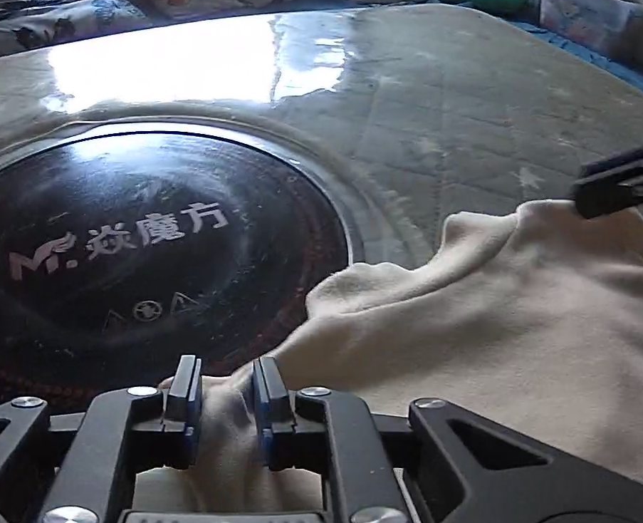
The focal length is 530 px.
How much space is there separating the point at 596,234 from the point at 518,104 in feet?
0.754

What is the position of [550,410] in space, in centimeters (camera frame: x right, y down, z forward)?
(8.7, 5.5, 17.9)

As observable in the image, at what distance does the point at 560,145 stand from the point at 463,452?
36.6 centimetres

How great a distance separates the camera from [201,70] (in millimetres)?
425

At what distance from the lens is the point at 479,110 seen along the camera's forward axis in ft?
1.356

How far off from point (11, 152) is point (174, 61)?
0.189 metres

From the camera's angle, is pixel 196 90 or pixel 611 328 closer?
pixel 611 328

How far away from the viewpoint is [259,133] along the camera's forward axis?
1.145 feet

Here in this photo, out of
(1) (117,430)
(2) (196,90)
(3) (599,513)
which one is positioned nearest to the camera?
(3) (599,513)

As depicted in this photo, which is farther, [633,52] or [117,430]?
[633,52]

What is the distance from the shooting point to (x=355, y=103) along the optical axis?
0.394 m

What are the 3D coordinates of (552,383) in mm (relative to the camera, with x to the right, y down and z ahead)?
(91, 47, 188)

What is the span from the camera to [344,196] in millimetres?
300

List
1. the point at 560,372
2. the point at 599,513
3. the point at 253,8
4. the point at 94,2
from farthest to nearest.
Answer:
the point at 253,8
the point at 94,2
the point at 560,372
the point at 599,513

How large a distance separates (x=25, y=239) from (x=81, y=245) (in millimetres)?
34

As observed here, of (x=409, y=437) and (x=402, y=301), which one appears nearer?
(x=409, y=437)

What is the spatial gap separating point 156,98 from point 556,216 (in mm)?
294

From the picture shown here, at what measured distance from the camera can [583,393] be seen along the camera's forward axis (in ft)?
0.604

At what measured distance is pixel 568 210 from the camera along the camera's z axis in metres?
0.248

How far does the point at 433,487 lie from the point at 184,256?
0.632 ft

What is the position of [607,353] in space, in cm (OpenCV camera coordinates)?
(12.4, 3.9, 20.0)

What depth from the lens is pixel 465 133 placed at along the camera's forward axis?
1.234 feet

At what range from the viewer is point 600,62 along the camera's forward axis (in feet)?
5.614
